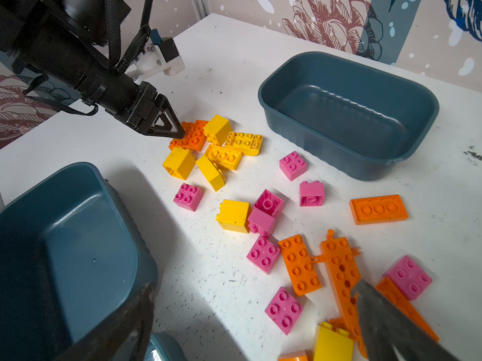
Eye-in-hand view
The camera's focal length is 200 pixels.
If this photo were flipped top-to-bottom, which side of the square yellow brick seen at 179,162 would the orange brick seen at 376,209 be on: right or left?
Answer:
Right
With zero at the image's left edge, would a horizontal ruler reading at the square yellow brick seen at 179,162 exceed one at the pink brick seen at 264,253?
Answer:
No
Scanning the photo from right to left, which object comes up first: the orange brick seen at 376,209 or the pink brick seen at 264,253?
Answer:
The orange brick
